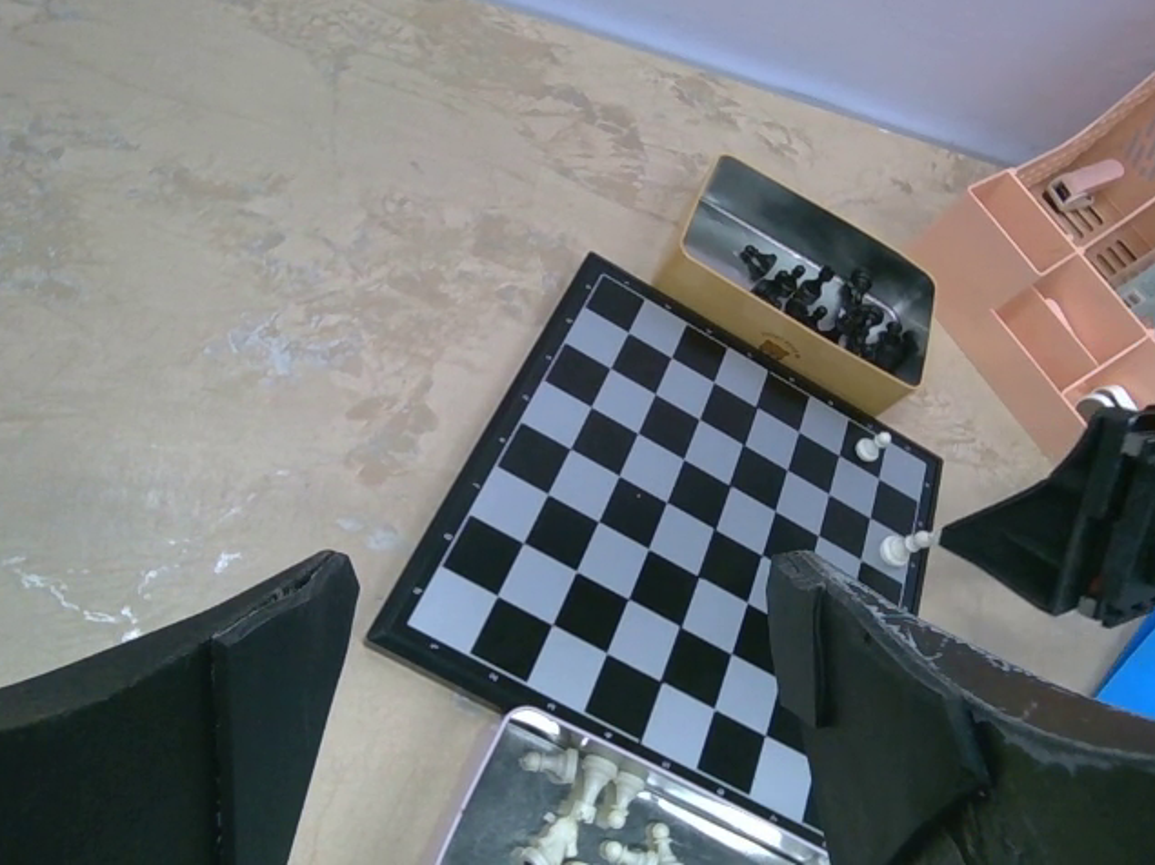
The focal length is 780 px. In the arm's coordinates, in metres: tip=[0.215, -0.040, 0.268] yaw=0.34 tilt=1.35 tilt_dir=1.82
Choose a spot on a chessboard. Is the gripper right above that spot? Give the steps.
Chessboard: pixel (666, 466)
Spot straight below the gripper: (402, 741)
Error right in the picture ≈ 0.131 m
Error up in the picture ≈ 0.154 m
Picture right, in the arm's axes = (cos(yaw), sin(yaw)) = (cos(0.34), sin(0.34)) = (0.943, 0.333)
Picture up, in the arm's axes = (-sin(yaw), cos(yaw)) = (-0.333, 0.943)
Move = error right · picture right + error up · picture up = 0.131 · (0.943, 0.333) + 0.154 · (-0.333, 0.943) = (0.072, 0.189) m
Target = tip + move = (0.215, -0.040) + (0.072, 0.189) = (0.287, 0.149) m
Length of the move = √(0.072² + 0.189²) = 0.202 m
Lined up (within 0.02 m)? 0.202 ≥ 0.02, so no
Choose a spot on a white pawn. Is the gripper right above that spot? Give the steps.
White pawn: pixel (870, 446)
Spot straight below the gripper: (402, 741)
Error right in the picture ≈ 0.276 m
Error up in the picture ≈ 0.191 m
Picture right, in the arm's axes = (cos(yaw), sin(yaw)) = (cos(0.34), sin(0.34)) = (0.943, 0.333)
Picture up, in the arm's axes = (-sin(yaw), cos(yaw)) = (-0.333, 0.943)
Move = error right · picture right + error up · picture up = 0.276 · (0.943, 0.333) + 0.191 · (-0.333, 0.943) = (0.197, 0.272) m
Target = tip + move = (0.215, -0.040) + (0.197, 0.272) = (0.412, 0.232) m
Length of the move = √(0.197² + 0.272²) = 0.336 m
Lined up (within 0.02 m)? 0.336 ≥ 0.02, so no
